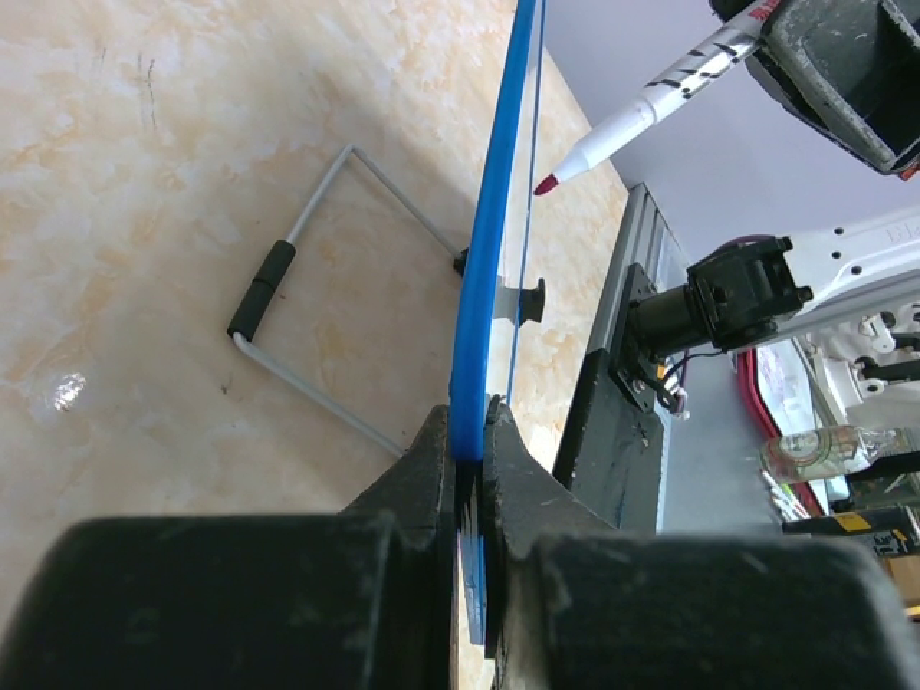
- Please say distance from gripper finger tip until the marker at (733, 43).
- 116 millimeters.
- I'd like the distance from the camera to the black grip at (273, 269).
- 254 millimeters.
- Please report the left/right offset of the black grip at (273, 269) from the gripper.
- 90 millimeters to the left.
